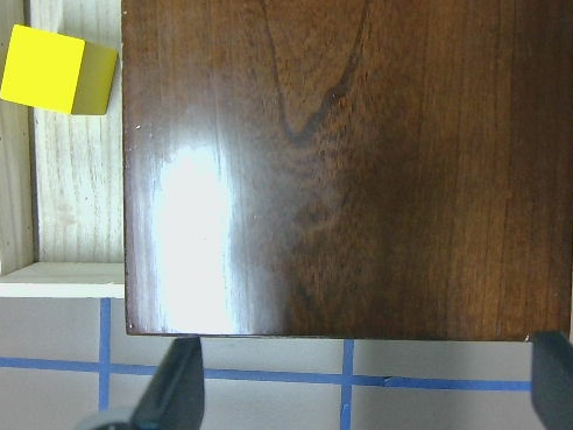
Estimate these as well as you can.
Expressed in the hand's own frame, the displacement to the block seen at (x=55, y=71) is 18 centimeters left, 9 centimeters up and 20 centimeters forward.
